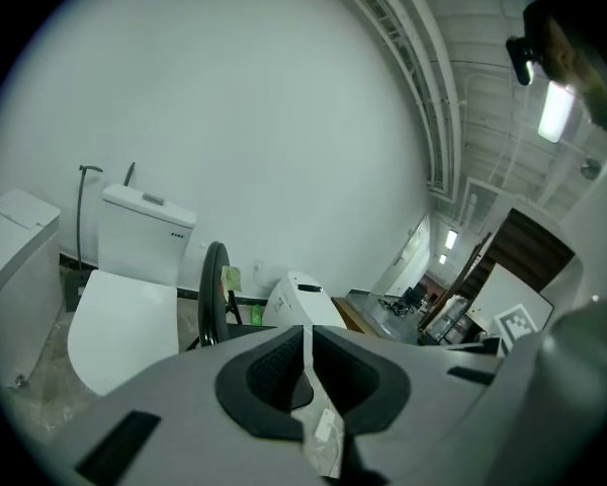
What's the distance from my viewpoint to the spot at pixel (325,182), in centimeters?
approx. 114.5 centimeters
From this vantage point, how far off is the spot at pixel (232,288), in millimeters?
approx. 338 millimeters
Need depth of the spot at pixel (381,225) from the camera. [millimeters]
approx. 1888 millimeters
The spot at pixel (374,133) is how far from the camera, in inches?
approx. 44.7 inches
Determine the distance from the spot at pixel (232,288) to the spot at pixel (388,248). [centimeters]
approx. 258.2 centimeters
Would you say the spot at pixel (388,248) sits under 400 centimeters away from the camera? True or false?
true
